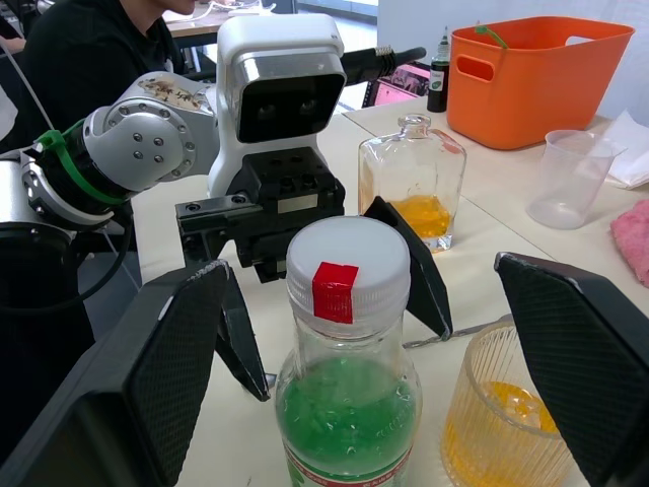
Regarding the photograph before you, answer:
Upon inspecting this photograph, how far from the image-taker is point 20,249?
26.5 centimetres

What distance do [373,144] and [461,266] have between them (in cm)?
15.4

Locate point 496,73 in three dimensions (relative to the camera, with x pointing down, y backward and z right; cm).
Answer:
(-22.8, -54.7, 23.4)

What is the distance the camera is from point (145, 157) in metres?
0.247

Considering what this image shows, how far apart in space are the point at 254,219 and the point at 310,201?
0.091 feet

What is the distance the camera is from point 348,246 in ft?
0.391

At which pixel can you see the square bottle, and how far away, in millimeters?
(414, 193), 380 millimeters

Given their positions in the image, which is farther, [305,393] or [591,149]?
[591,149]

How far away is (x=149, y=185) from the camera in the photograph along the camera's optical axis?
0.268 meters

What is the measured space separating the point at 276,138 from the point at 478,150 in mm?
518

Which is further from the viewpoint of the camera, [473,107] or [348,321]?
[473,107]

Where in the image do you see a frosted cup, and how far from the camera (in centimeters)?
(563, 178), 42.7 centimeters

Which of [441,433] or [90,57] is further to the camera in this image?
[90,57]

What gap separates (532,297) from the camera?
0.085m

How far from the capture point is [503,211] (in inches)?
19.16

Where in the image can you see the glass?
(506, 426)

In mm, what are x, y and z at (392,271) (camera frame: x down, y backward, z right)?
(9, -110, 18)

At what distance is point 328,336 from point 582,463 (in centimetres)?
6.7

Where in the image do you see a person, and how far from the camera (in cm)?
[101, 41], 82.4 cm

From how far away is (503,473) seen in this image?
20.8cm

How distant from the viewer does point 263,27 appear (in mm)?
141
